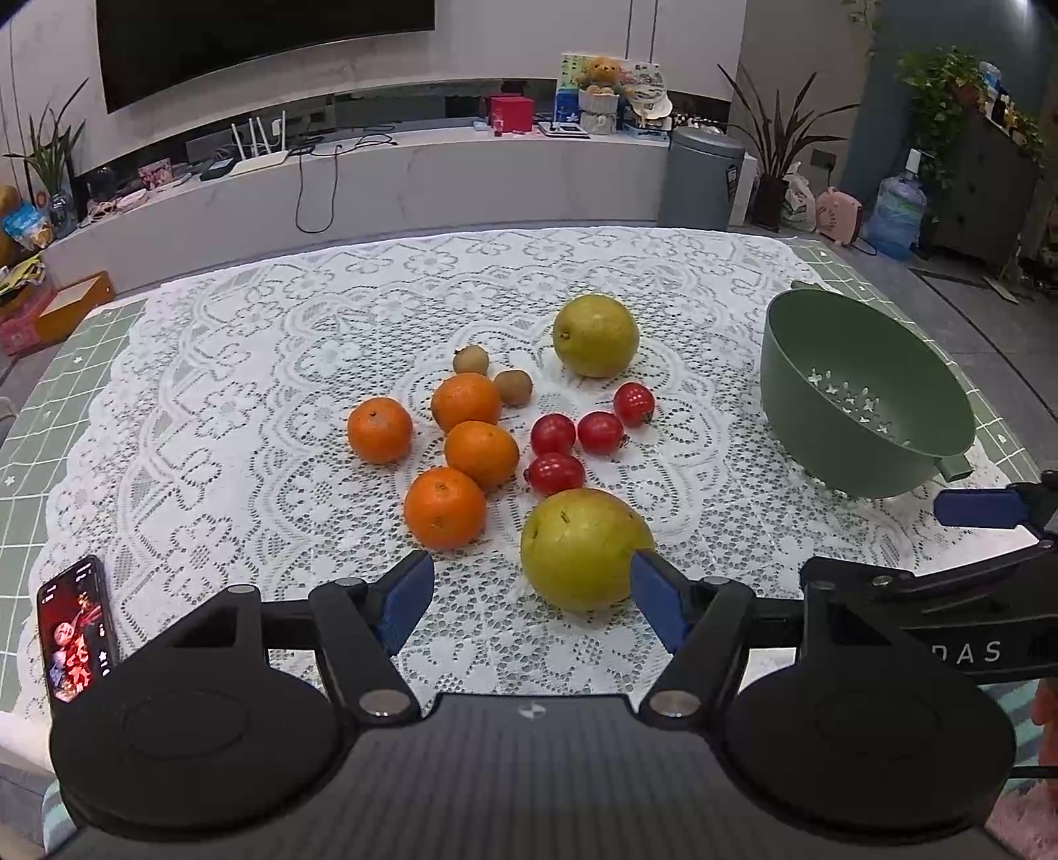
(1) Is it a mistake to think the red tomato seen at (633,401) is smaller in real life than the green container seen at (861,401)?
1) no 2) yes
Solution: 1
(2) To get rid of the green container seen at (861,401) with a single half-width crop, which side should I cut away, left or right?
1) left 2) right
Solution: 2
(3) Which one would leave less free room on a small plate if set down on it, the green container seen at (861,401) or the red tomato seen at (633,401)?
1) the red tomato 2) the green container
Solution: 2
